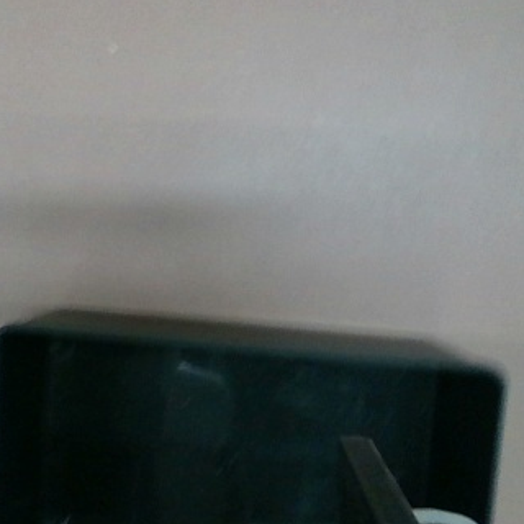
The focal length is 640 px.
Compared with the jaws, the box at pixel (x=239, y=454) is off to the right.
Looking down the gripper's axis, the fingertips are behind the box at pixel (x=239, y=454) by 309 mm.
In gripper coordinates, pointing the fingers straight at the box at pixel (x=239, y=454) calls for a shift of 49 mm to the right and 160 mm down.
